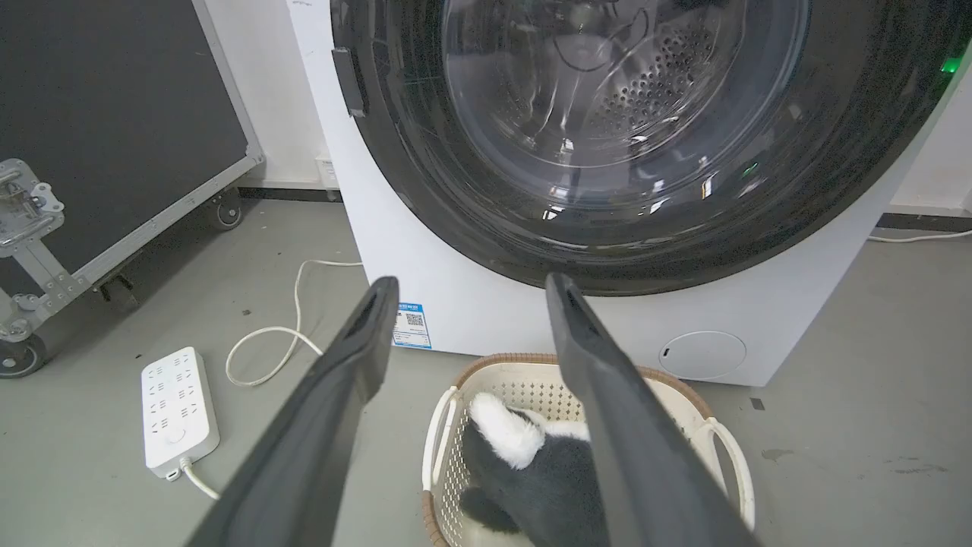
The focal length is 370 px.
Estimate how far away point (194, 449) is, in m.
0.542
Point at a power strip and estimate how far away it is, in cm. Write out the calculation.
Location: (177, 401)
Edge pixels: (143, 421), (212, 406)
Apparent size = sqrt((212 - 143)**2 + (421 - 406)**2) = 71 px
Actual size ~ 11.2 cm
Depth = focal length * actual size / apparent size = 370 * 11.2 / 71 = 58.4 cm
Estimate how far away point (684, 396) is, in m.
0.419
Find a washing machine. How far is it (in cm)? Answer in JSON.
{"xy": [656, 147], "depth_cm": 39.8}
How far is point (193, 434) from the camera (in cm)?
55.5
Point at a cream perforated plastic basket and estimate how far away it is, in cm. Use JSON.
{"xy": [514, 374], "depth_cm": 48.5}
